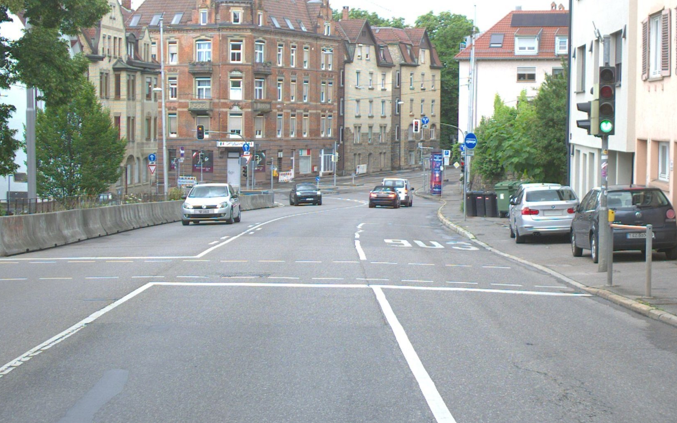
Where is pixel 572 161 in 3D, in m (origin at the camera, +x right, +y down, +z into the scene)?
(7.93, -1.67, 47.74)

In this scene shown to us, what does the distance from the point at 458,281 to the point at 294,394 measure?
12.7m

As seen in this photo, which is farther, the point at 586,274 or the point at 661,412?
the point at 586,274

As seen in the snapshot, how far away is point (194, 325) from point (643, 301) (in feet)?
23.1

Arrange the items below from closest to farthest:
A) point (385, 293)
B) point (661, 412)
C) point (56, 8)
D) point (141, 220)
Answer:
point (661, 412) < point (385, 293) < point (56, 8) < point (141, 220)

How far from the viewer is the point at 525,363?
41.0ft

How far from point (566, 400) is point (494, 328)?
529 cm

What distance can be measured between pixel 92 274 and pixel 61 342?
988cm

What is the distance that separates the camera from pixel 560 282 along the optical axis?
2374cm

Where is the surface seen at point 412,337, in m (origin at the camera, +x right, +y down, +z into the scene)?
(0.76, 1.29, 14.58)

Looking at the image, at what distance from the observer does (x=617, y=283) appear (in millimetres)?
23010

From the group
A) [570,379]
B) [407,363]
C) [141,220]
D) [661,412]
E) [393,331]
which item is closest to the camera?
[661,412]

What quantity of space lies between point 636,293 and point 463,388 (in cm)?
1088

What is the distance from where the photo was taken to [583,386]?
441 inches

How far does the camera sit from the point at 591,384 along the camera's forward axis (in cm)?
1125

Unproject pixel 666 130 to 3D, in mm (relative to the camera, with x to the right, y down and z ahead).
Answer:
(7152, -1756, 30732)

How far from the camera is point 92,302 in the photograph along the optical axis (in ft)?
59.3

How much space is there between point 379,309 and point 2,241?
1752 cm

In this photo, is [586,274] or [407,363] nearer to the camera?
[407,363]

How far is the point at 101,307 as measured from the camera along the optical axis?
17228 mm

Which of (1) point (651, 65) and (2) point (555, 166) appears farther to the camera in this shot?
(2) point (555, 166)

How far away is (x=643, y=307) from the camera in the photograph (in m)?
18.6

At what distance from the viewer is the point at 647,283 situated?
22643mm
